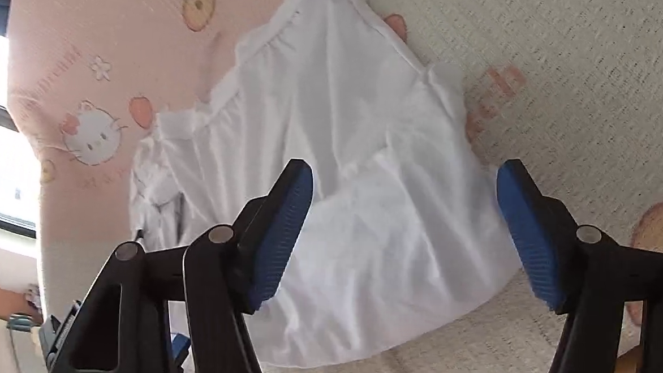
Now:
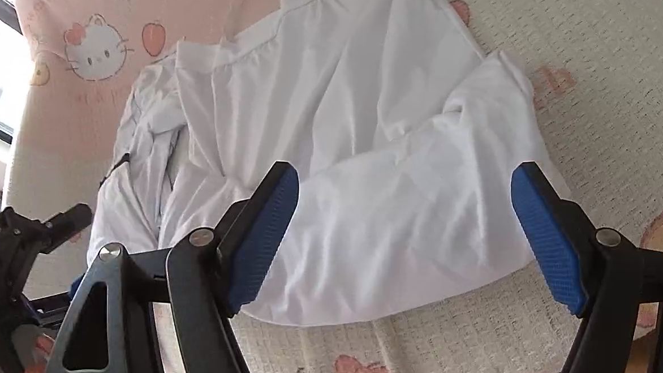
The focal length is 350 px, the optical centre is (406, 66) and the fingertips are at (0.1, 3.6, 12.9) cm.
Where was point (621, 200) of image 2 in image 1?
[600, 202]
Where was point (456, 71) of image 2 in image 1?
[398, 94]
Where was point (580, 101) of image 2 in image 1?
[535, 98]
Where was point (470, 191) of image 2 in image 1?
[417, 226]
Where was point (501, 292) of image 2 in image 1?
[489, 316]
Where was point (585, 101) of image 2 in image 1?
[540, 97]
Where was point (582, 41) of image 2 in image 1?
[526, 29]
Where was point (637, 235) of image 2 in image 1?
[625, 236]
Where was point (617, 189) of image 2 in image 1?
[593, 190]
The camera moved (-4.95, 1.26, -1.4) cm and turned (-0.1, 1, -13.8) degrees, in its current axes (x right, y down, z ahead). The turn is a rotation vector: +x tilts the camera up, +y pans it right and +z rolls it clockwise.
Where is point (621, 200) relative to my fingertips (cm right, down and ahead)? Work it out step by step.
In image 1: (600, 202)
Lens distortion: too large to triangulate
Estimated depth ≈ 17.1 cm
Right of the camera ≈ 13.0 cm
Down from the camera ≈ 8.1 cm
Offset = (right, down, depth) - fingertips = (13.0, 8.1, 17.1) - (0.1, 3.6, 12.9) = (12.9, 4.5, 4.2) cm
Is that point where the fingertips would close? no
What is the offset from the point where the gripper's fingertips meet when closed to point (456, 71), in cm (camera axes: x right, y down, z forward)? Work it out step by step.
In image 1: (398, 94)
Lens distortion: small
Corrected for the turn = (398, 94) rotated by (0.1, -1, 13.8) degrees = (386, 90)
Shift in x = 386 - 456 = -70 px
Pixels from centre = 386 - 406 = -20 px
Depth = (focal length · move right - pixels from centre · move ahead) / shift = (350 · (-4.95) - (-20) · (-1.4)) / (-70) = (-1732.5 - 28) / (-70) = -1760.5 / (-70) = 25.1 cm
Right of the camera = (x - centre x) · depth / focal length = (456 - 406) · 25.1 / 350 = 3.6 cm
Down from the camera = (y - centre y) · depth / focal length = (71 - 66) · 25.1 / 350 = 0.4 cm
Offset = (right, down, depth) - fingertips = (3.6, 0.4, 25.1) - (0.1, 3.6, 12.9) = (3.5, -3.2, 12.2) cm
Is that point where the fingertips would close? no
